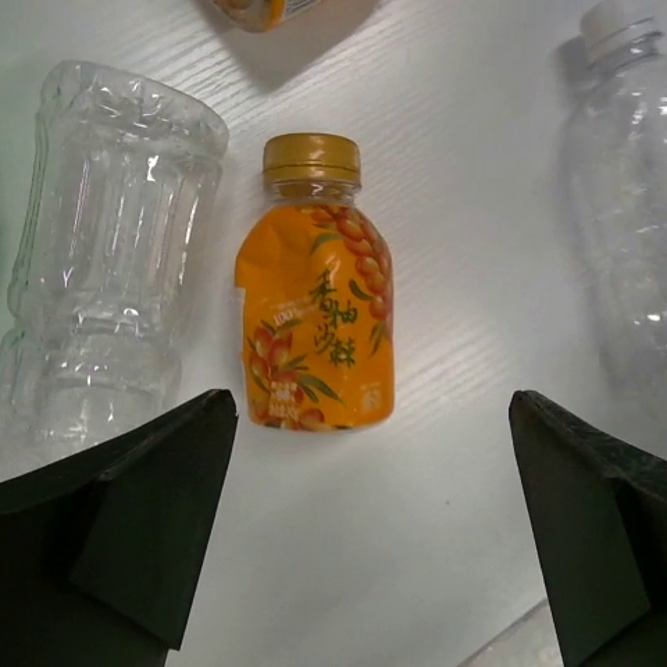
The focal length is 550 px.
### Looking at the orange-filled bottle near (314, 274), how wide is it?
6.4 centimeters.

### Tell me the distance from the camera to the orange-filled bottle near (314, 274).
20.2 centimeters.

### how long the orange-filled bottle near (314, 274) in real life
11.3 centimeters.

